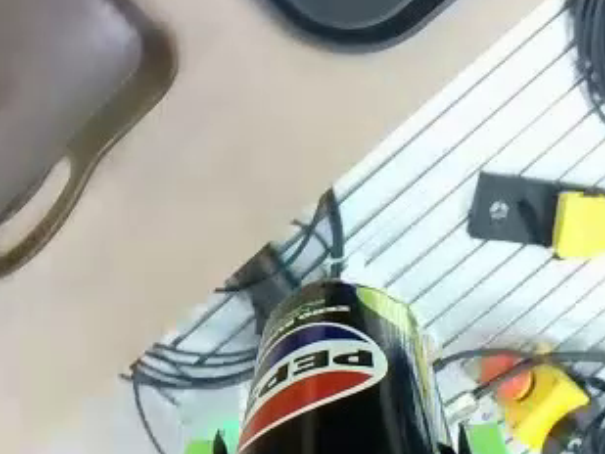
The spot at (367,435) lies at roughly 12.1 cm from the camera.
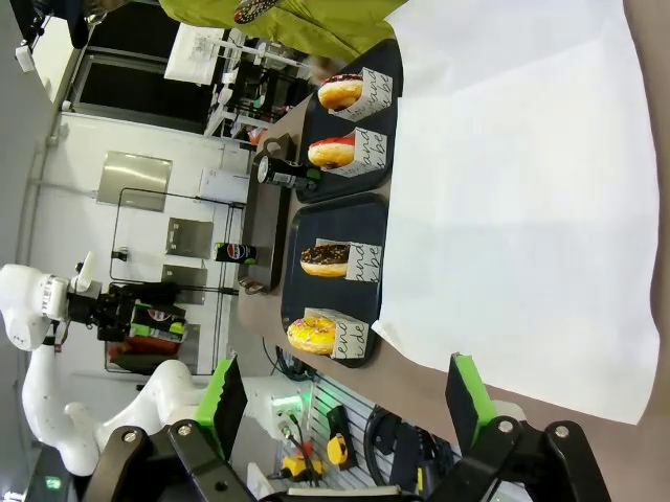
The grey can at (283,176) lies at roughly 68.3 cm from the camera.
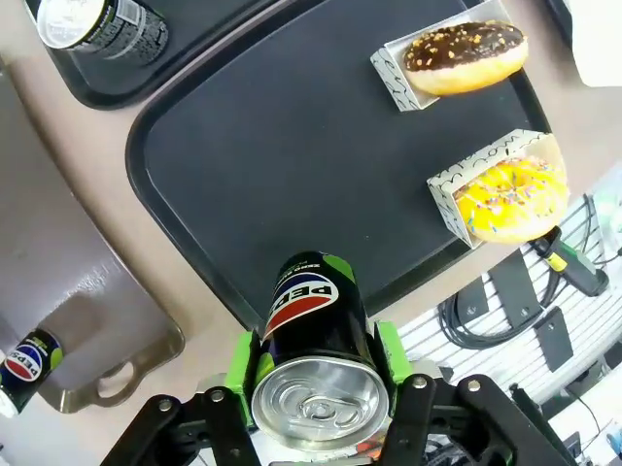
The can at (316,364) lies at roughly 10.4 cm from the camera.
